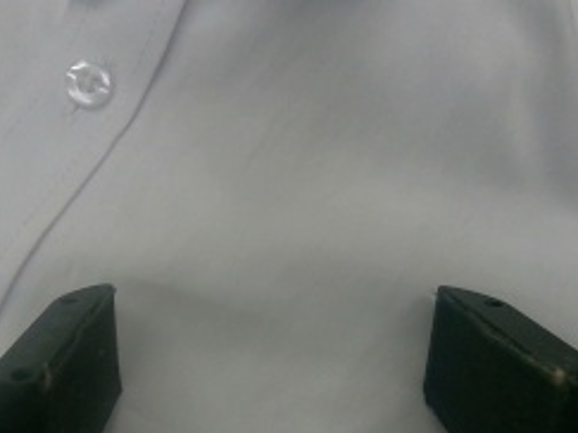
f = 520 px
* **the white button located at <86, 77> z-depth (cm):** 12.5
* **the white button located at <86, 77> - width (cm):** 1.0
